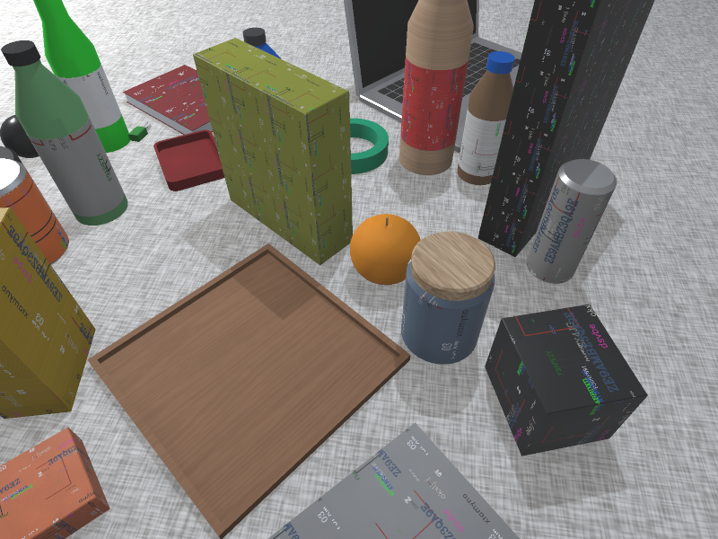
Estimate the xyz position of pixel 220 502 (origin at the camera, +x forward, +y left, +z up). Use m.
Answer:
(0.393, 0.111, -0.186)

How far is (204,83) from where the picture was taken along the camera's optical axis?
1.713 ft

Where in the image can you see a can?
[570,219]

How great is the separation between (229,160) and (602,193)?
1.328 feet

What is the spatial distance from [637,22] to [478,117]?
0.595 ft

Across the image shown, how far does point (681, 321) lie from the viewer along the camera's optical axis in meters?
0.512

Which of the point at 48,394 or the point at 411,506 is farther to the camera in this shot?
the point at 48,394

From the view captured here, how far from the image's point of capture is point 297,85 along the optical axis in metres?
0.457

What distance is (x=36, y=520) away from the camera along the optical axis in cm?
36.1

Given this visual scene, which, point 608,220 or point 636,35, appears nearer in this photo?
point 636,35

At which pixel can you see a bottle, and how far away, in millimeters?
(485, 120), 595 millimeters

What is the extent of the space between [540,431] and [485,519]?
0.080 meters

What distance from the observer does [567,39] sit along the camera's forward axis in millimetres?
398

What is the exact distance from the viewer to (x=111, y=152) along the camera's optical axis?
72.5 centimetres

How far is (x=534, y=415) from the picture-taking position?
381 mm

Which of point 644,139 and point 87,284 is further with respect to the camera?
point 644,139

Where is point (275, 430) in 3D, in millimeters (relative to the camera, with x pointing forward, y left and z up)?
(433, 73, -142)

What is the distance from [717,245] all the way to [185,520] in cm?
64.0

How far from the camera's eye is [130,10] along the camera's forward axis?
3.576 ft
